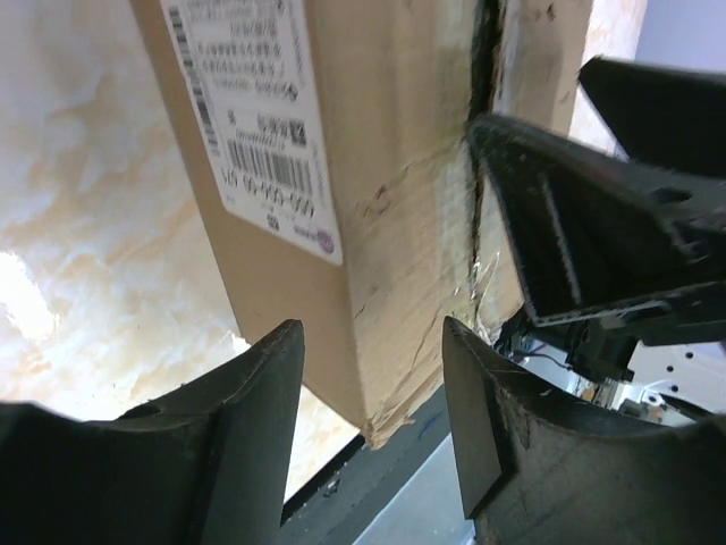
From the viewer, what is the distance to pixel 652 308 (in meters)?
0.149

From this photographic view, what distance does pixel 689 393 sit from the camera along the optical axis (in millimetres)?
426

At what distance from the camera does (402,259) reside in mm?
164

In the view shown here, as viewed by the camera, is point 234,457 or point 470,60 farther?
point 470,60

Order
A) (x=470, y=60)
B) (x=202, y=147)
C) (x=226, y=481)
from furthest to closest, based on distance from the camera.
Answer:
(x=202, y=147) > (x=470, y=60) > (x=226, y=481)

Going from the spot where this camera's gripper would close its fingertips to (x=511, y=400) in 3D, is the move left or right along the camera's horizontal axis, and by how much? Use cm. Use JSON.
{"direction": "right", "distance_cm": 2.5}

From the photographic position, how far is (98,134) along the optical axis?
6.66 inches

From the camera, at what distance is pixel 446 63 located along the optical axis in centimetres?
14.4

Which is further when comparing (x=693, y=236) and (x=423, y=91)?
(x=423, y=91)

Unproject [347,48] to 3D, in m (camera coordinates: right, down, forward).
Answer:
(-0.005, -0.058, 0.113)

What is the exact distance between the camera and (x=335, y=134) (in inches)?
4.74

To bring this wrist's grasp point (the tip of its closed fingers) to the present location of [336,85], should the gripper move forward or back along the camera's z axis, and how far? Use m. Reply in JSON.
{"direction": "back", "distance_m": 0.034}

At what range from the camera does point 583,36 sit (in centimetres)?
20.7

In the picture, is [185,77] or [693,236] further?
[185,77]

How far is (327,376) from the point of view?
7.59 inches

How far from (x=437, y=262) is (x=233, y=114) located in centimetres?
9.5

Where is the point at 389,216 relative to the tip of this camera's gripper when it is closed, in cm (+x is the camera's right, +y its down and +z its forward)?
(0.6, -3.8, 0.1)

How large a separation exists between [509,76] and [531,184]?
48 mm

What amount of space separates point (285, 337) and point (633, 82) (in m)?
0.174

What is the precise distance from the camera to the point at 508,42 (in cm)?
16.4

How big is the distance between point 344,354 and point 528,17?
0.148 metres

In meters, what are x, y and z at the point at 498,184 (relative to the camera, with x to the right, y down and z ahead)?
(0.050, -0.034, 0.171)

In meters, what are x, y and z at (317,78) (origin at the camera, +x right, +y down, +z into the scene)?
(-0.013, -0.049, 0.111)

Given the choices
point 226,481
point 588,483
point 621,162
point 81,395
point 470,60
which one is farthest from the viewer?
point 81,395

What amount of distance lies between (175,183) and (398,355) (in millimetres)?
125

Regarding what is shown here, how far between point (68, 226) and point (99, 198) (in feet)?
0.052

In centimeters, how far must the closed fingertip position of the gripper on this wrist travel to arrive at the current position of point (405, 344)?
3.9
